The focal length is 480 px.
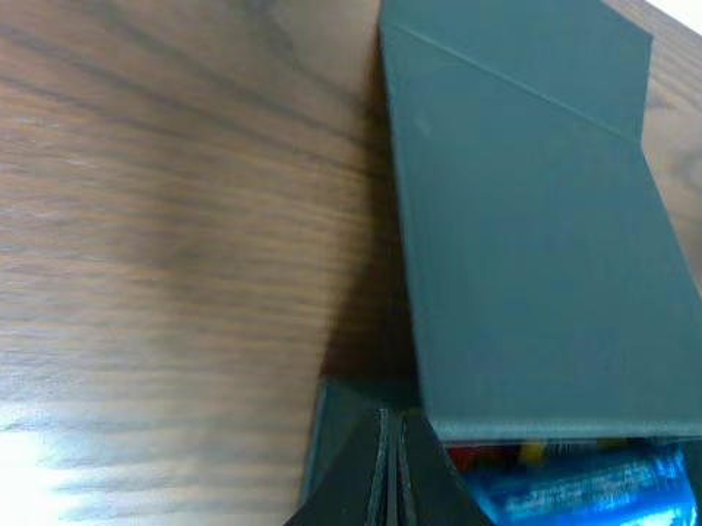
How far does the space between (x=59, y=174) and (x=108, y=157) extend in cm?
1.7

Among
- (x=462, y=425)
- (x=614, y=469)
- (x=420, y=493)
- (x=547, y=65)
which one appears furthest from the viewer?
(x=547, y=65)

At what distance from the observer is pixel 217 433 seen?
0.193m

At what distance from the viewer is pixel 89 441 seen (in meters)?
0.175

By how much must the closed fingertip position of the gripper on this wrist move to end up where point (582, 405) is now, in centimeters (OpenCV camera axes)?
(8.0, 2.0, 7.7)

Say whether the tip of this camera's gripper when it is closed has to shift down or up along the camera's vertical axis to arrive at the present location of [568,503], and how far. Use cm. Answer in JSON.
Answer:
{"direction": "down", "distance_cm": 5.9}

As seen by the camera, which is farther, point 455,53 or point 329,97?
point 455,53

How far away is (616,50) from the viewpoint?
0.952 feet

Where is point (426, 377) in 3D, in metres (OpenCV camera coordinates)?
(0.023, 0.035, 0.143)

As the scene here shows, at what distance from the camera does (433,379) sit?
14.5 centimetres

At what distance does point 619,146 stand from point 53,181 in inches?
11.57

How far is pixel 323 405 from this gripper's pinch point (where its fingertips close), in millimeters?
118

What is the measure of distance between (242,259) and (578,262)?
148 millimetres

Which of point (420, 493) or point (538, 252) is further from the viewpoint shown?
point (538, 252)

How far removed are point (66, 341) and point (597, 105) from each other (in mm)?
301

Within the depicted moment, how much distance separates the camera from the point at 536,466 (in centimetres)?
19.1

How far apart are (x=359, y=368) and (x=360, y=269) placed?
0.150ft

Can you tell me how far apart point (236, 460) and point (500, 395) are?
11.1 centimetres

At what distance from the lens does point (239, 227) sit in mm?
195

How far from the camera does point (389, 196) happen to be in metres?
0.224

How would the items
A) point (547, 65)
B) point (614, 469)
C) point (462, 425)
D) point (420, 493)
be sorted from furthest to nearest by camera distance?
point (547, 65) → point (614, 469) → point (462, 425) → point (420, 493)

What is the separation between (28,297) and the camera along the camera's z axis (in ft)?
0.548

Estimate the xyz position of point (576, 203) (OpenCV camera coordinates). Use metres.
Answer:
(0.113, -0.030, 0.229)

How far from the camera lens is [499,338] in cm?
16.5

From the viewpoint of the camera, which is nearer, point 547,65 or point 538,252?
point 538,252

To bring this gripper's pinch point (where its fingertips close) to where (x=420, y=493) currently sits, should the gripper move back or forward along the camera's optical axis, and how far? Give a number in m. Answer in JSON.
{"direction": "back", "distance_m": 0.034}

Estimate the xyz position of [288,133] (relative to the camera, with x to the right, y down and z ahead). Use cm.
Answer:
(-2.6, -5.4, 20.3)
